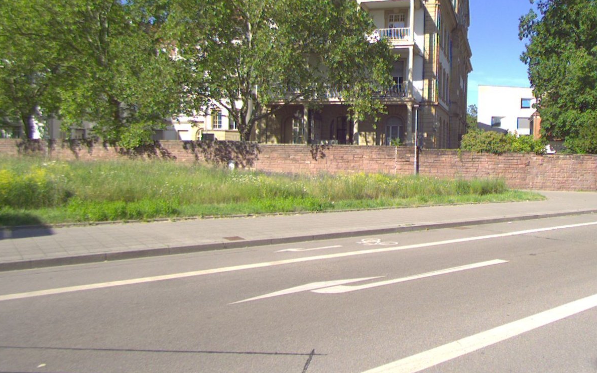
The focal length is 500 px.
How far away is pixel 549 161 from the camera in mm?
28849

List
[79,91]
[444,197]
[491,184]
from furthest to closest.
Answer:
[79,91], [491,184], [444,197]

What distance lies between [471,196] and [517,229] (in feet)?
20.9

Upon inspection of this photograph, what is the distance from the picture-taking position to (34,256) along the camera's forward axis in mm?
8128

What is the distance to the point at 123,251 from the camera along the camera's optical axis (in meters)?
8.67

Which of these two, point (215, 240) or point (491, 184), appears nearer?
point (215, 240)

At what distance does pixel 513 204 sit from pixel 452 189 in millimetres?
2985

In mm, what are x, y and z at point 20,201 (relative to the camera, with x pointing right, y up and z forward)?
(-6130, -302, 12163)

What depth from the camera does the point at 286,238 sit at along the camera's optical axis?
10.3 meters

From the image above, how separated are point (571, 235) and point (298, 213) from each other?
692cm

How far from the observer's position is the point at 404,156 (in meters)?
29.4

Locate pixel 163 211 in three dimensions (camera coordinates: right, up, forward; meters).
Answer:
(-3.07, -0.55, 12.22)

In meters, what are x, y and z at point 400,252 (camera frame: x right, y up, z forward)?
(1.83, -1.15, 8.85)

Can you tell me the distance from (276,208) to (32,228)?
218 inches

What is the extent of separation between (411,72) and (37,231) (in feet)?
108

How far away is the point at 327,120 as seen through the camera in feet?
146

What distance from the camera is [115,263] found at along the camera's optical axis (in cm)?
824

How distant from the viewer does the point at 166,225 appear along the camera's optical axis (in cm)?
1124

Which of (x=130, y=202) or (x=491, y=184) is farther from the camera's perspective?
(x=491, y=184)

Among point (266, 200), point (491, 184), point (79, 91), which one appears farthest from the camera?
point (79, 91)

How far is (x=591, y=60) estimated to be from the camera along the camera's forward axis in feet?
97.7

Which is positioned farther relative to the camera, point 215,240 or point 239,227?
point 239,227

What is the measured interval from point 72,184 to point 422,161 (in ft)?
66.6
